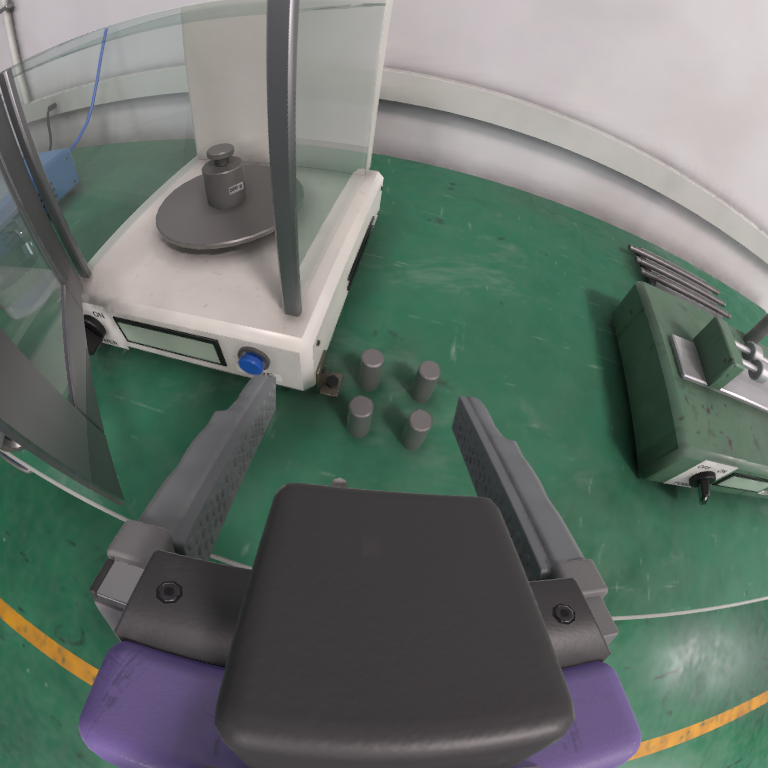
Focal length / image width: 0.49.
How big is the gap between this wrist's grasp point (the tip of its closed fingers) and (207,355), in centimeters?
20.5

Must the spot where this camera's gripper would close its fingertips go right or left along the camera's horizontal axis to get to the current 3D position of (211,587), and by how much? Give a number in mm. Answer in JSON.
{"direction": "left", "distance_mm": 20}

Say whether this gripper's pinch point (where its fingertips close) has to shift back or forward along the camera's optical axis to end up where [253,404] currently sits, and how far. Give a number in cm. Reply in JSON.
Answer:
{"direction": "back", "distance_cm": 3.4}

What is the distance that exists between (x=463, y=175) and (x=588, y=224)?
10.10 inches

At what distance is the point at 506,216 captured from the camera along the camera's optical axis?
0.564 meters

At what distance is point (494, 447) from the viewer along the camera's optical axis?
0.418ft

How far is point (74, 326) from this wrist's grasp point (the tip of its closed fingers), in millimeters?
249

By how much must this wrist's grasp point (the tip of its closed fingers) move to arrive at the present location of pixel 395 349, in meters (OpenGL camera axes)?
(0.020, 0.044, -0.222)

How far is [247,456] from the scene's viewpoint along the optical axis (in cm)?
12.2

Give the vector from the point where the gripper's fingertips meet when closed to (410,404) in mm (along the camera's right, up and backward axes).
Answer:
(33, -11, -191)

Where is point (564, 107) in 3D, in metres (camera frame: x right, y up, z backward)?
(0.319, 0.489, -0.493)

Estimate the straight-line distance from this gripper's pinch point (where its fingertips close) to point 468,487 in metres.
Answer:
0.194

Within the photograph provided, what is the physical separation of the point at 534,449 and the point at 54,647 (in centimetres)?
146.9

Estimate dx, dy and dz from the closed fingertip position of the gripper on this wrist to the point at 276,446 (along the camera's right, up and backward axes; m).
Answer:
(-0.086, -0.046, -0.152)

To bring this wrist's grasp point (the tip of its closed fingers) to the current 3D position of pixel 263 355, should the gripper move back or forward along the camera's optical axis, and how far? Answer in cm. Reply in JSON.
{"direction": "forward", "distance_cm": 12.2}

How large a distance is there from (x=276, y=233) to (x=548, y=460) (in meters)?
0.312

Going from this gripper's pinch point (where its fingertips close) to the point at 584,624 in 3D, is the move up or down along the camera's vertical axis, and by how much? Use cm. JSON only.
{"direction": "down", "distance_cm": 3.4}

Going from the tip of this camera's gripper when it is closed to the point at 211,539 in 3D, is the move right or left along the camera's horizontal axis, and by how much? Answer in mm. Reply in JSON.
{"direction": "left", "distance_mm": 38}

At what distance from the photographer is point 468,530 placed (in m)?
0.044

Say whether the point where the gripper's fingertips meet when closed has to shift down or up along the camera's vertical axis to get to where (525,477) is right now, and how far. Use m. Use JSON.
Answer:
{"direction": "down", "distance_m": 0.021}
